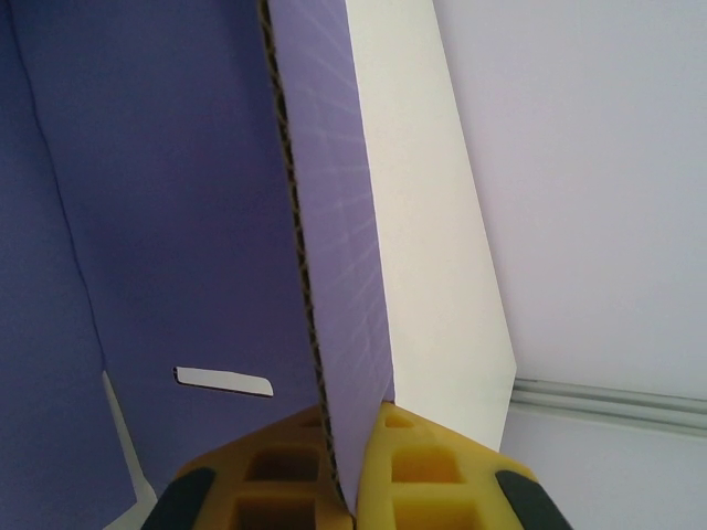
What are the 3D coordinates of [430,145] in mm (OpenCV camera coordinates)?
(64, -104, 375)

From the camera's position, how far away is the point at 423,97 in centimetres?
36.6

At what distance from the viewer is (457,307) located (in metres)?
0.427

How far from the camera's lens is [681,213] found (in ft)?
1.364

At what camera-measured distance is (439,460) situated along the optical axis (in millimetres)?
71

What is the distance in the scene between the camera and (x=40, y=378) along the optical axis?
123 millimetres

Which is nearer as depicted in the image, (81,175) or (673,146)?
(81,175)

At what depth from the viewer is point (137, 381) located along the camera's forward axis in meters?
0.142

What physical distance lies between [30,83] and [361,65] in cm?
20.0

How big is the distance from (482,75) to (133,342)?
394 mm

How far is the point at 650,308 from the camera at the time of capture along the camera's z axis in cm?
50.0

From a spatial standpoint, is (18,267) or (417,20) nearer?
(18,267)

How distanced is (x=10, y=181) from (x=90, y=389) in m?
0.066

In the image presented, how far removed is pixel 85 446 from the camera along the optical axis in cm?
13.3

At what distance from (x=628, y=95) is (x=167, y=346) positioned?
0.414 metres

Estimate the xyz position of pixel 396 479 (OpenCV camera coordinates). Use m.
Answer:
(0.007, 0.036, 0.071)

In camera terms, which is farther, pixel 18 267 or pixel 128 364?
pixel 128 364

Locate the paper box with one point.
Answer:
[331,221]
